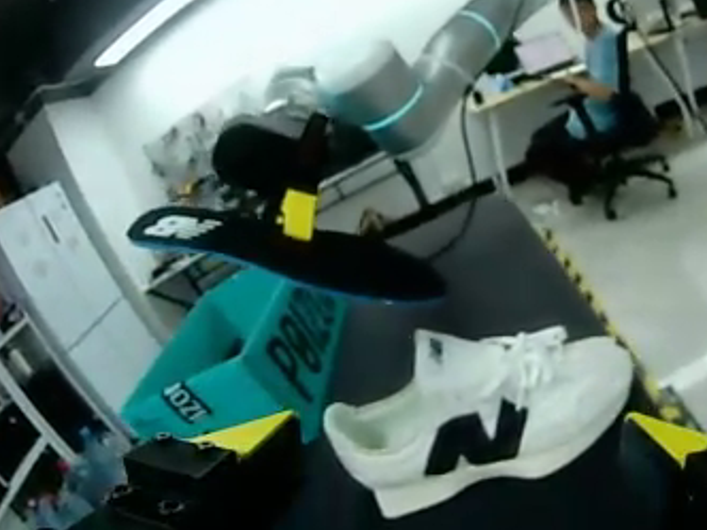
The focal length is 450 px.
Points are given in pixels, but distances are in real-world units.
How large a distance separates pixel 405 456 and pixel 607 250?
1.904 meters

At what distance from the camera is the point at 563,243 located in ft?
7.048

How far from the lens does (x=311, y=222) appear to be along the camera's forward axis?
0.357 m

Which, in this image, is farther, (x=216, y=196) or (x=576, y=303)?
(x=216, y=196)

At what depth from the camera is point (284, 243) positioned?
0.340 metres

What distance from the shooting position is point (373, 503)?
1.401 ft

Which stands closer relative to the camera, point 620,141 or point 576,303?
point 576,303

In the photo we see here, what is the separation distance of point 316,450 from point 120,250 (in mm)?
3508

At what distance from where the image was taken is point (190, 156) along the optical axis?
357.2 centimetres

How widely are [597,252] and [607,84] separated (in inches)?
32.78

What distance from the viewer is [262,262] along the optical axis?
1.025 feet

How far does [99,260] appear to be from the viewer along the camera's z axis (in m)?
3.260

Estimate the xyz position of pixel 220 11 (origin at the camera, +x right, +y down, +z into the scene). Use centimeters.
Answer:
(-116.6, -193.9, 306.2)

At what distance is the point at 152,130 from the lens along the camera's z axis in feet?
11.683

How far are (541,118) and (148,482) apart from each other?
3.407m

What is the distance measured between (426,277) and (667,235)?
191.6cm

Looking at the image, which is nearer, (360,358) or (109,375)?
(360,358)

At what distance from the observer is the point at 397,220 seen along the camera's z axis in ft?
11.456

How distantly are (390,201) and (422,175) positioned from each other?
12.70 inches

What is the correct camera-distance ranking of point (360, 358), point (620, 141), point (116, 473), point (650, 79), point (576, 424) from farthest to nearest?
1. point (650, 79)
2. point (116, 473)
3. point (620, 141)
4. point (360, 358)
5. point (576, 424)

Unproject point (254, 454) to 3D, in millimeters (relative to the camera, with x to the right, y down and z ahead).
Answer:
(-22, 38, 86)

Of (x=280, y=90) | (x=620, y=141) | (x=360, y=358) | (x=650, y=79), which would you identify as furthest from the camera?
(x=650, y=79)

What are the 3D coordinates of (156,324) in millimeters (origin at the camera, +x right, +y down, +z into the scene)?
(-1687, 497, 3529)
